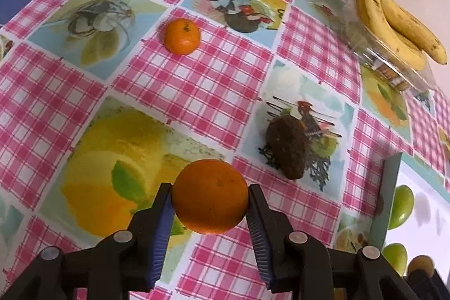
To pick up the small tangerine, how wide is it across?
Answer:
A gripper closing on the small tangerine needs an opening of about 3.2 centimeters.
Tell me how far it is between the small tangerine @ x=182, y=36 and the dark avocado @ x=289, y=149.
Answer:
In the real scene, the small tangerine and the dark avocado are separated by 13.4 centimeters, point to point.
